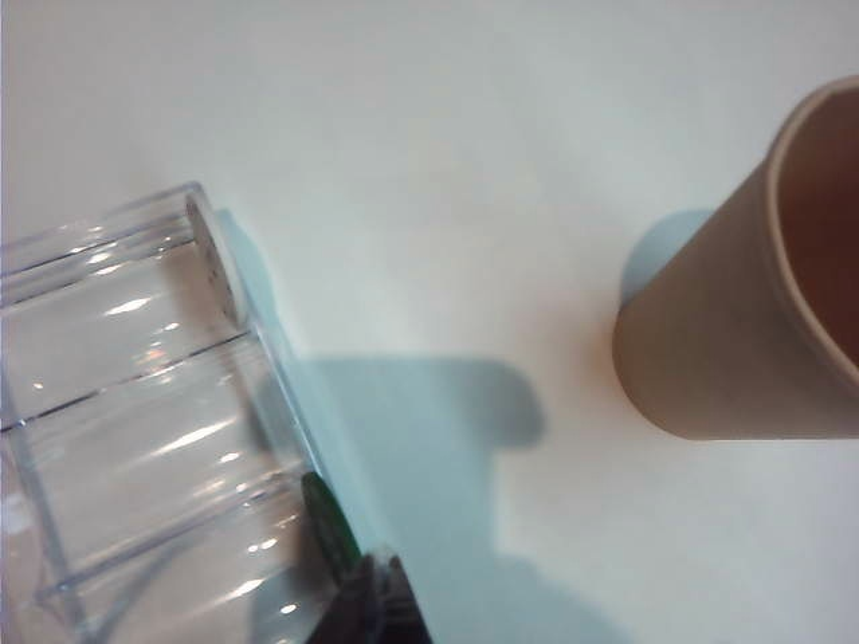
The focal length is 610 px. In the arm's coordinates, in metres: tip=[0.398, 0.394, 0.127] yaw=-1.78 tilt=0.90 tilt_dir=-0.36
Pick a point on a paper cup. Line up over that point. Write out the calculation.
Paper cup: at (738, 342)
Spot straight below the gripper: (361, 548)
Offset right in the image ≈ 0.075 m
Offset up in the image ≈ 0.043 m
Image right, in the arm's axes = (cos(yaw), sin(yaw)) = (cos(-1.78), sin(-1.78)) = (-0.208, -0.978)
Image up, in the arm's axes = (-sin(yaw), cos(yaw)) = (0.978, -0.208)
Move = offset right · image right + offset up · image up = 0.075 · (-0.208, -0.978) + 0.043 · (0.978, -0.208) = (0.026, -0.082) m
Goal = tip + move = (0.398, 0.394) + (0.026, -0.082) = (0.424, 0.312) m
Distance to move = √(0.026² + (-0.082)²) = 0.086 m
Lined up to begin with (within 0.02 m)? 0.086 ≥ 0.02, so no
